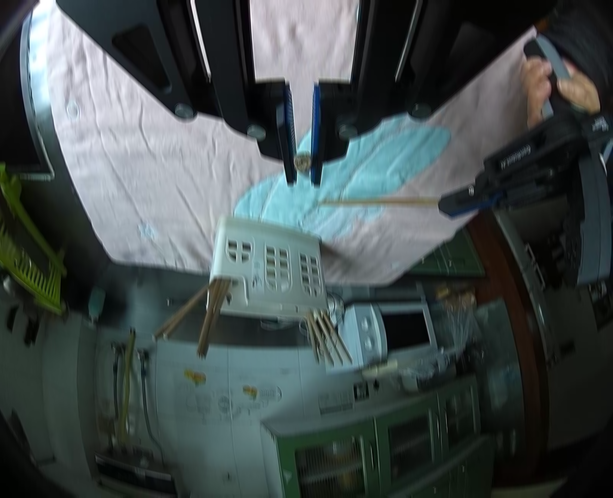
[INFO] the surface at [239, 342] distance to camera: 944mm
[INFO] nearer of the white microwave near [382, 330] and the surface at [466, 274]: the white microwave near [382, 330]
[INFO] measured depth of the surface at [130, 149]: 231mm
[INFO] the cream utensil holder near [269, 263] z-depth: 359mm
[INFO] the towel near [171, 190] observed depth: 307mm
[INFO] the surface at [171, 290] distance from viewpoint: 659mm
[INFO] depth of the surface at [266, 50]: 172mm
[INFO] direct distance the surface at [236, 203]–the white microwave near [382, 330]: 716mm
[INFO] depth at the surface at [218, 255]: 333mm
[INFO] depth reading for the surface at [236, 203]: 351mm
